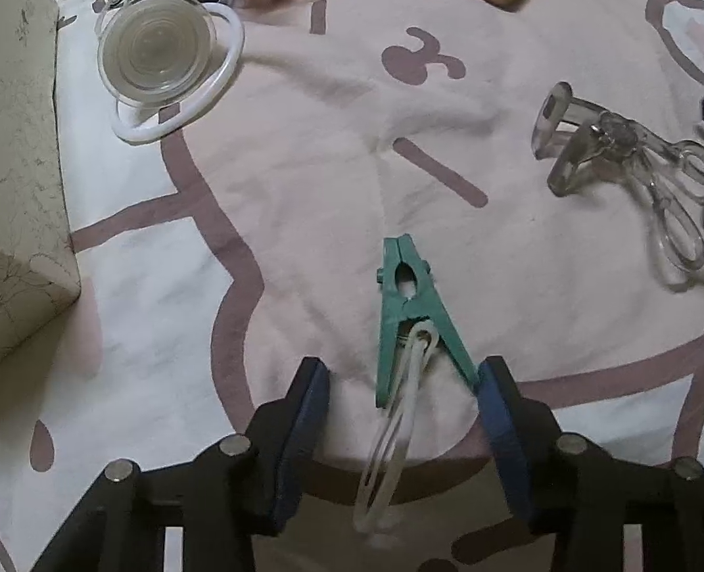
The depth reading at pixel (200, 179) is 14.6 cm.
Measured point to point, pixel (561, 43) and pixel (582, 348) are 13.3 cm apart.
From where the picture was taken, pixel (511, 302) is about 12.0 cm away.
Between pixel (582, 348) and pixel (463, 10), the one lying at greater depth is pixel (463, 10).
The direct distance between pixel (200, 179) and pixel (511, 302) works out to 12.1 cm.
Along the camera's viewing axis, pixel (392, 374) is 12.0 cm out.
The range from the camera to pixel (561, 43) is 13.9 cm.
